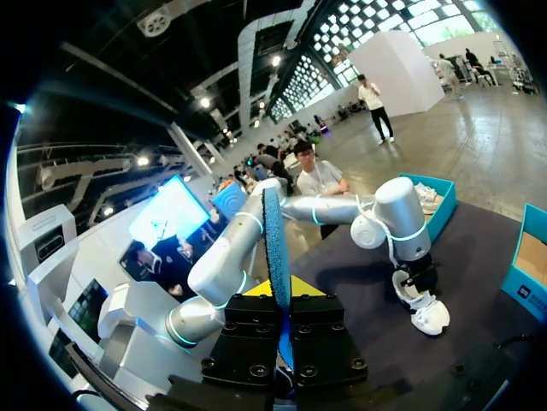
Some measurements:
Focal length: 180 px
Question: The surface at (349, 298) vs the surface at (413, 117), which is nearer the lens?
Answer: Pretty sure it's the surface at (349, 298).

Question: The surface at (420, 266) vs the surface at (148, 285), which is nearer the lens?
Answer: Pretty sure it's the surface at (420, 266).

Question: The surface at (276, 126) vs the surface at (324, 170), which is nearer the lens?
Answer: Pretty sure it's the surface at (324, 170).

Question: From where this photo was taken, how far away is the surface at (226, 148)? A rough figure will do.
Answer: It's 22 ft away.

